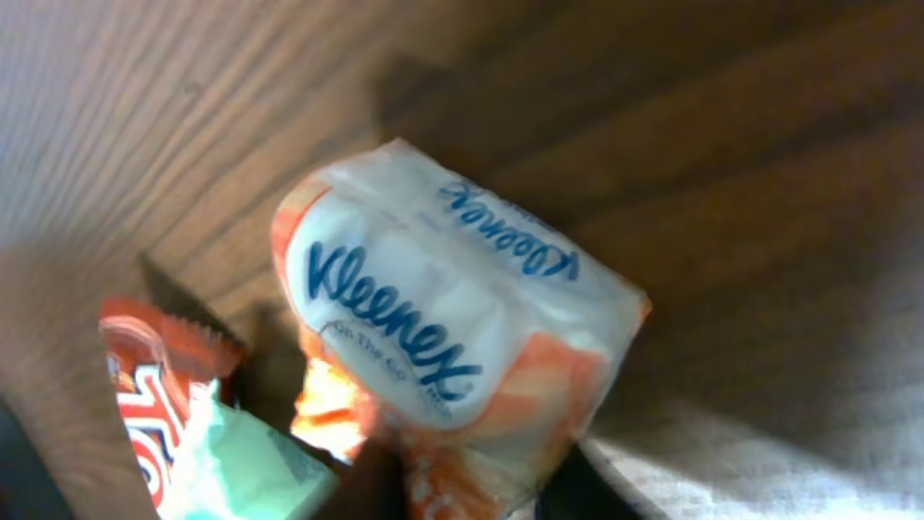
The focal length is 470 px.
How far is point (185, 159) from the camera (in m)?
0.135
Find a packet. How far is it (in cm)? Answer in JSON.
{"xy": [469, 322], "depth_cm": 6.6}
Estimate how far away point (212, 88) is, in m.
0.120
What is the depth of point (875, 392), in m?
0.068
